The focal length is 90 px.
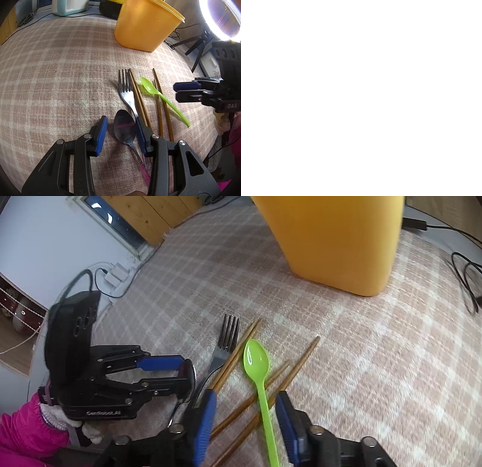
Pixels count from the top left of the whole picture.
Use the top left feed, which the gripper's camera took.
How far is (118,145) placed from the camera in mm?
117

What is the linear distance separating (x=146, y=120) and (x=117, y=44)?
0.181m

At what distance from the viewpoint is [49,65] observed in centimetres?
12.4

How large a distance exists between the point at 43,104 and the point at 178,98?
20.0cm

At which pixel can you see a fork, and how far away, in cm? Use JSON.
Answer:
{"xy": [126, 90], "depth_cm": 15.5}

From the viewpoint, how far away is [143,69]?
0.191 meters

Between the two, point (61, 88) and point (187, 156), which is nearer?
point (187, 156)

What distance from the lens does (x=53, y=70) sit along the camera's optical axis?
0.124 meters

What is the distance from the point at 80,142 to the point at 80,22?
307 millimetres

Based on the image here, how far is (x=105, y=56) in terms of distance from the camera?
0.563 feet

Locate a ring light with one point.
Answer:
(218, 18)

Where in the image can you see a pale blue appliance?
[70,6]

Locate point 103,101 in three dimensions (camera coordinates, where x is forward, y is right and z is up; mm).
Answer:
(136, -25, -9)

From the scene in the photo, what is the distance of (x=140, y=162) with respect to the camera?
0.114 meters

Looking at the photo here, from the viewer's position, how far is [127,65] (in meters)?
0.181

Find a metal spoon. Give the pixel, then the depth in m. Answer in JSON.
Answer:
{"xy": [123, 126], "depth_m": 0.118}

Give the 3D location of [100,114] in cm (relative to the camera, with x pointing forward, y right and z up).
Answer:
(12.6, -2.8, -2.7)

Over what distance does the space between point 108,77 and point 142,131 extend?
0.104 meters

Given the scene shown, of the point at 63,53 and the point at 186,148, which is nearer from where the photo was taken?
the point at 186,148

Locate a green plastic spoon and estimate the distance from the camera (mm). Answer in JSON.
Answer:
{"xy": [150, 89], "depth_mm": 164}

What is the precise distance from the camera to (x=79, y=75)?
0.453 ft

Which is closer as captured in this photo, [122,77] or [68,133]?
[68,133]
